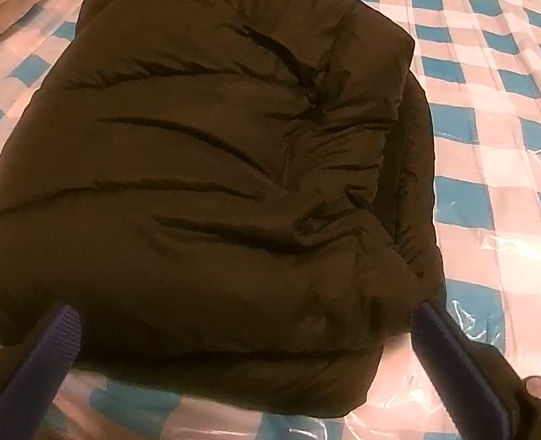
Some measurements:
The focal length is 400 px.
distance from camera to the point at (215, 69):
21.9 cm
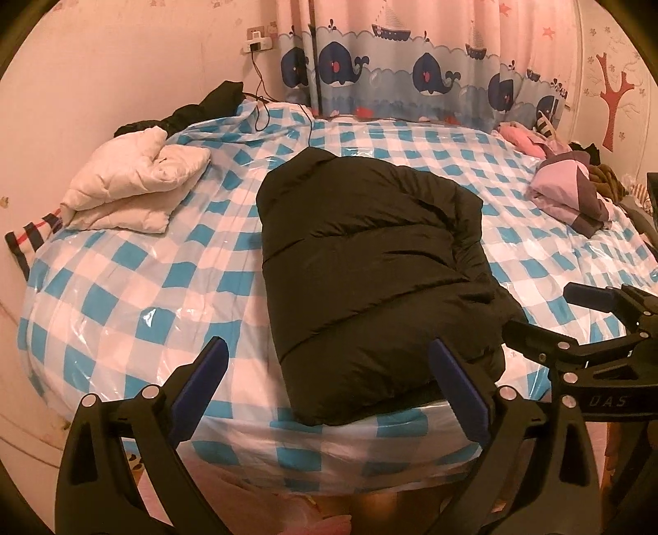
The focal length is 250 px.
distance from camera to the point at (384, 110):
102.9 cm
